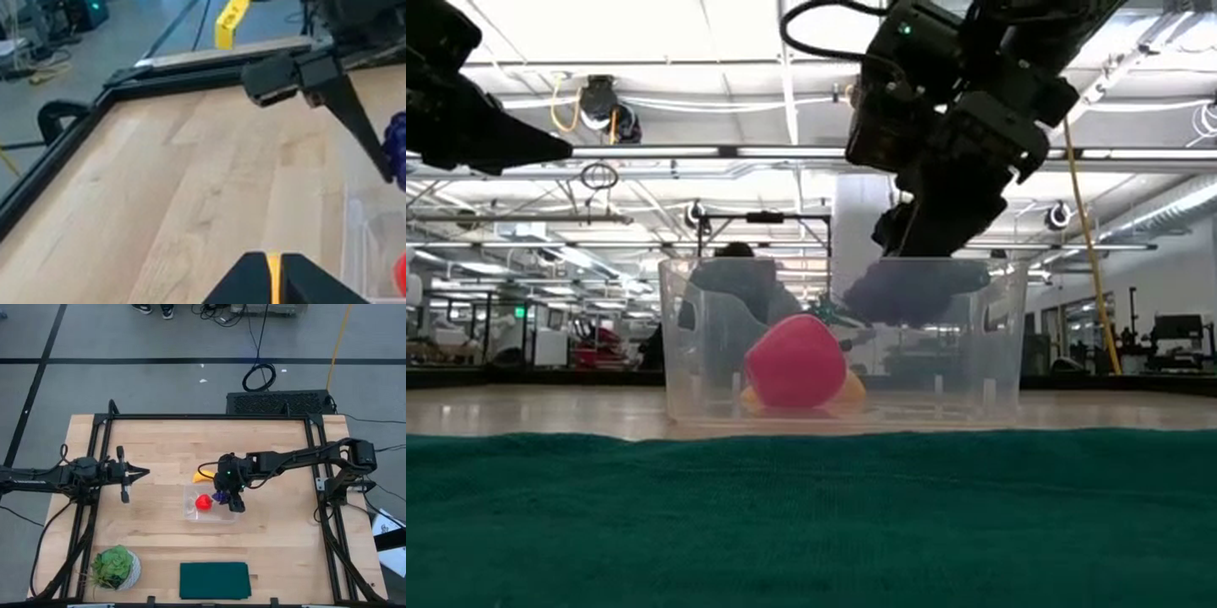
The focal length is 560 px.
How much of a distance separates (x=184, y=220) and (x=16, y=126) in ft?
10.363

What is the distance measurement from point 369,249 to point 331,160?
0.460 feet

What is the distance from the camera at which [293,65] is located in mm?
337

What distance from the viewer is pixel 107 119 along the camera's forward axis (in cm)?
74.7

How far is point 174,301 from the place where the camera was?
1.301ft

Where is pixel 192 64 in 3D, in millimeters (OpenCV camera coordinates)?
(-15, -127, 827)

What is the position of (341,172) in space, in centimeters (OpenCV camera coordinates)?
(12.5, 1.9, 49.6)

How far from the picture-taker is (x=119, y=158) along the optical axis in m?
0.630

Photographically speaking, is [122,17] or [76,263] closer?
[76,263]

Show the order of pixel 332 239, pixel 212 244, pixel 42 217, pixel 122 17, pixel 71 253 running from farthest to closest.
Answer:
1. pixel 122 17
2. pixel 42 217
3. pixel 71 253
4. pixel 212 244
5. pixel 332 239

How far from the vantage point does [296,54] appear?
1.127 feet

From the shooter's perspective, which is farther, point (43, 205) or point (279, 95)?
point (43, 205)

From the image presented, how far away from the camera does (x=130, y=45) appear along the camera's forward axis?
445.3cm

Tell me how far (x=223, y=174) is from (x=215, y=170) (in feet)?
0.042

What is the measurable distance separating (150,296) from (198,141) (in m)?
0.245

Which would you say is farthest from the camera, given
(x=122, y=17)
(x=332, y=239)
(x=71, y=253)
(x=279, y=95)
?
(x=122, y=17)

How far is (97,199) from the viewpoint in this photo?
55.5cm

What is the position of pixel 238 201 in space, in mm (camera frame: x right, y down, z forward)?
(32, 45, 493)

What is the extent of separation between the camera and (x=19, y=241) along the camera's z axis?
1.709 feet

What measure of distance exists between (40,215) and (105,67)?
143.12 inches

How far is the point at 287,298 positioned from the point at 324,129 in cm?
49.7

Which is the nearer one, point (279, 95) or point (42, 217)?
point (279, 95)

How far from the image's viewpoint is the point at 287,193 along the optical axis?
0.489 meters
